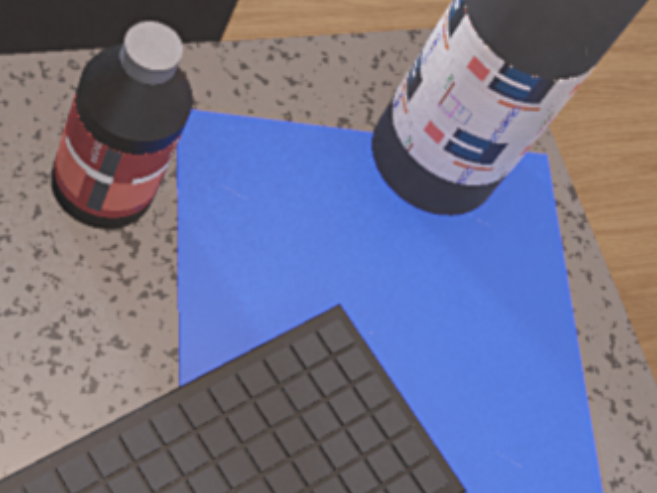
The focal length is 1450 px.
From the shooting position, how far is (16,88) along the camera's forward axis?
34.27 inches

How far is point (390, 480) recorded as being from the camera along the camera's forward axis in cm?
80.8

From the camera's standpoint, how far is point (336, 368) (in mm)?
827

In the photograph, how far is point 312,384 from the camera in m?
0.821

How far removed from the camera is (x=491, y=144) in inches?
33.47

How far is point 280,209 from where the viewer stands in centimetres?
88.6

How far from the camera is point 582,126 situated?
6.931ft

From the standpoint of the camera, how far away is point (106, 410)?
0.793 meters

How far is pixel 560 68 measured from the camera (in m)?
0.786
